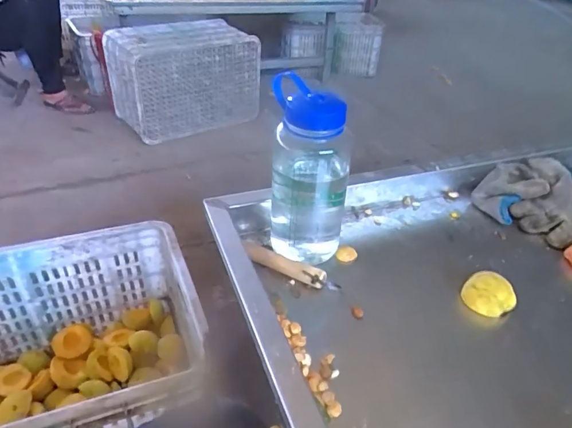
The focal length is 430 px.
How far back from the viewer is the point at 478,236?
629 mm

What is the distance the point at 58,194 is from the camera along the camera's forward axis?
4.451 ft

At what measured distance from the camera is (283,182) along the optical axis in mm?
543

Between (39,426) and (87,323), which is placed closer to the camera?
(39,426)

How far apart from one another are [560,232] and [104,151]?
1.40 meters

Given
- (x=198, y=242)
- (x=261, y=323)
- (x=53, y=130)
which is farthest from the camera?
(x=53, y=130)

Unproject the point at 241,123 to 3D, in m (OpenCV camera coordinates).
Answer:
(-0.185, -0.376, 1.799)

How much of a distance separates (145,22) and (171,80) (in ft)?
0.93

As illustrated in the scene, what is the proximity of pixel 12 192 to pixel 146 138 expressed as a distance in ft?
1.56

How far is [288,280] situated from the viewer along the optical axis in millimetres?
533

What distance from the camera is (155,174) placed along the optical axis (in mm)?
1474

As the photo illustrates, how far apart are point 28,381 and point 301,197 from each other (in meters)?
0.64

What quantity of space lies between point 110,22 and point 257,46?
73.9cm

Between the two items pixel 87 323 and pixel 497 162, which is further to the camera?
pixel 87 323

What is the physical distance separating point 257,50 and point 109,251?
110.5 cm

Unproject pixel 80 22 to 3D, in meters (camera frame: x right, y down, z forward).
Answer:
(-0.979, -0.913, 2.059)

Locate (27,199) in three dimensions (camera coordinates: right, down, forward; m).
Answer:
(-0.789, -0.043, 1.320)

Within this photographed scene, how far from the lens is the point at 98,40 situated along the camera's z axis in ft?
5.71

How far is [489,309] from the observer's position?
0.50 meters

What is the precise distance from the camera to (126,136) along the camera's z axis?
1.67 metres

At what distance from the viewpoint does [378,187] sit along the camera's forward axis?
64.9 cm

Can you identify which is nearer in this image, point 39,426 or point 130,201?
point 39,426

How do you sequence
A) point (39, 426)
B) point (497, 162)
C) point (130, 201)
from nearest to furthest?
point (39, 426)
point (497, 162)
point (130, 201)
